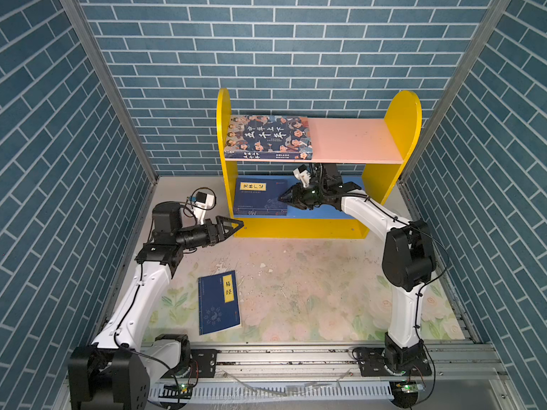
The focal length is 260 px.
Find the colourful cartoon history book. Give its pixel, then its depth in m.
(249, 137), 0.736 m
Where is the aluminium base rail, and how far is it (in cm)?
(218, 377), 73.4 cm
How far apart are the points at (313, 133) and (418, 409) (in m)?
0.795
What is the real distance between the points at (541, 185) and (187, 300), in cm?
103.2
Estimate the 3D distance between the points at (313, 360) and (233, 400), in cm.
24.5
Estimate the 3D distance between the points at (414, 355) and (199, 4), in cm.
112.1
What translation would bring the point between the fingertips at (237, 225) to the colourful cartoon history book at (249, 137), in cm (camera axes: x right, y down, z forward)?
3.6, -25.1, -1.9
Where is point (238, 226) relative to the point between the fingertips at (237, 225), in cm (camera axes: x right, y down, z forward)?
1.0, -0.3, -4.4
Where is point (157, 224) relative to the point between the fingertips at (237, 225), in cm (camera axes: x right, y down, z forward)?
-16.5, -1.9, -15.1
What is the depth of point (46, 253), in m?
0.666
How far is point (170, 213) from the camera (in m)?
0.607
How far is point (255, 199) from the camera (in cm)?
93.2
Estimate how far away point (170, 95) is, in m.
0.976
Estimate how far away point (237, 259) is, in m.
0.967
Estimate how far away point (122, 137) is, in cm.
104.9
